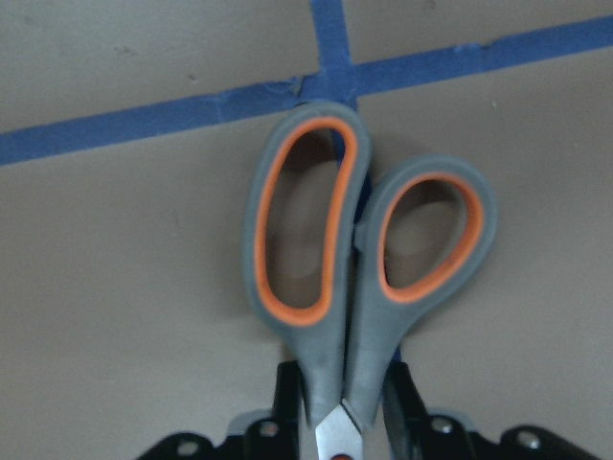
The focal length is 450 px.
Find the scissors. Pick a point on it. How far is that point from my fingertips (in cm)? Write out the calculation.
Where the fingertips would meet: at (341, 390), depth ~ 16.0 cm
Scissors: at (343, 379), depth ~ 14.7 cm
Ahead = object depth - fingertip depth = 14.7 - 16.0 = -1.3 cm
Right of the fingertips ~ 0.0 cm
Down from the fingertips ~ -0.9 cm
Total distance = sqrt(ahead**2 + right**2 + down**2) = sqrt((-1.3)**2 + 0.0**2 + (-0.9)**2) = 1.6 cm
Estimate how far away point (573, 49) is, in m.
0.146
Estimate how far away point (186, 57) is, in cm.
14.1
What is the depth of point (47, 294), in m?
0.149
